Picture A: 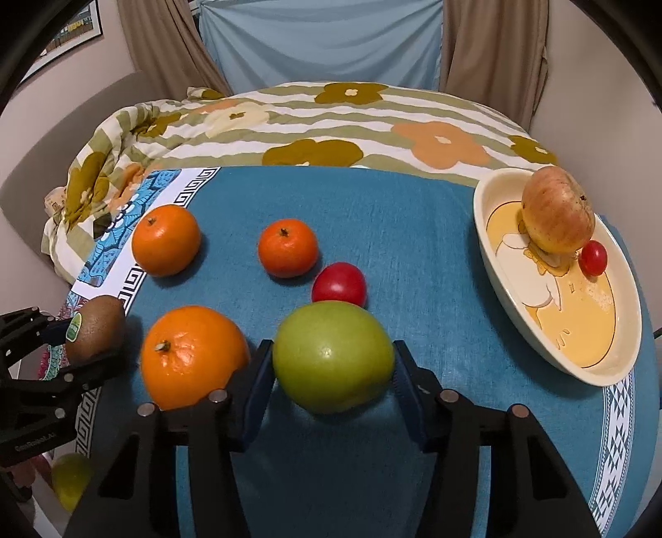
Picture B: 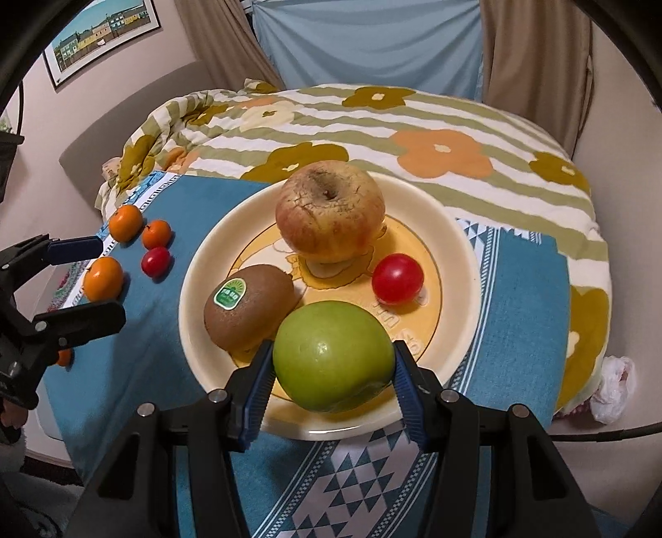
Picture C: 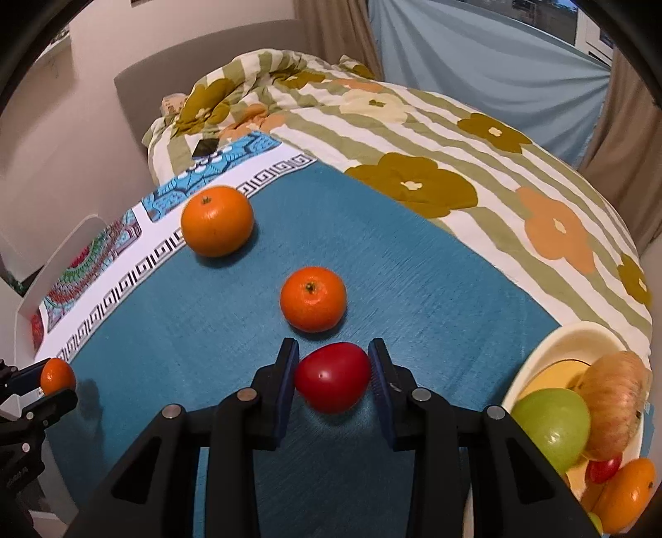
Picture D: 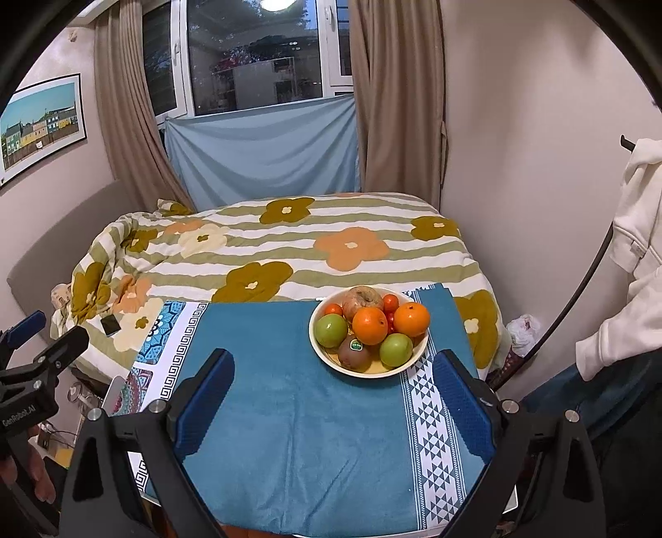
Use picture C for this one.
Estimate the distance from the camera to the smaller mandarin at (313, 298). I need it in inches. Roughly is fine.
5 inches.
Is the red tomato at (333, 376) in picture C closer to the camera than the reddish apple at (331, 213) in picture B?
Yep.
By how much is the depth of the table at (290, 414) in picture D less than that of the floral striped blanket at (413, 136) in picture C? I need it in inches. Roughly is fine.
12 inches.
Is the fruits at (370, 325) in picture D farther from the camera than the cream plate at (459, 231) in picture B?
Yep.
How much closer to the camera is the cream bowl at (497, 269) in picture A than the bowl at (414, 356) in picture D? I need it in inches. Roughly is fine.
10 inches.
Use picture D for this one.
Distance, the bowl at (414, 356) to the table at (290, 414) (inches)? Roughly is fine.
8 inches.
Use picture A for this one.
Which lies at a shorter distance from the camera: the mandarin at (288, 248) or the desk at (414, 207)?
The mandarin.
